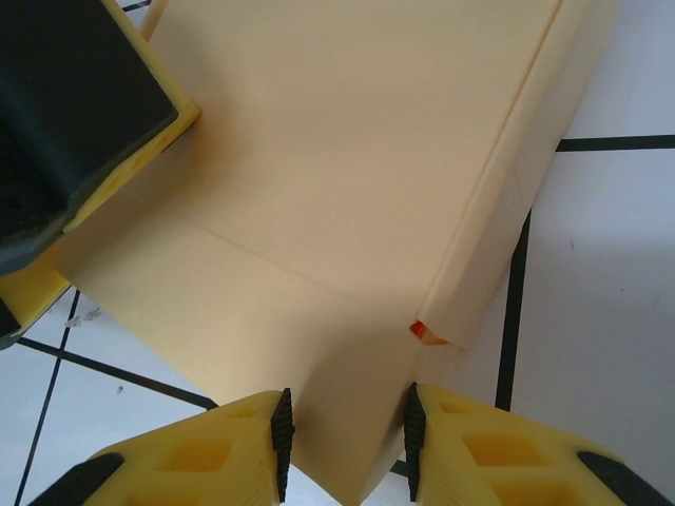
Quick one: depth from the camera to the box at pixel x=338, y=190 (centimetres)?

10.6 centimetres

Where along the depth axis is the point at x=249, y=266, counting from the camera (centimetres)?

11.6 centimetres

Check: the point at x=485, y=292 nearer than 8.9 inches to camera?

yes

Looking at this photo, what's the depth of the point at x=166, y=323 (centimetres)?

12.8 centimetres

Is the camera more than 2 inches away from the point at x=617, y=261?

yes

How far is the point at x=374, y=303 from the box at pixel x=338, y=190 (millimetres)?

31 millimetres

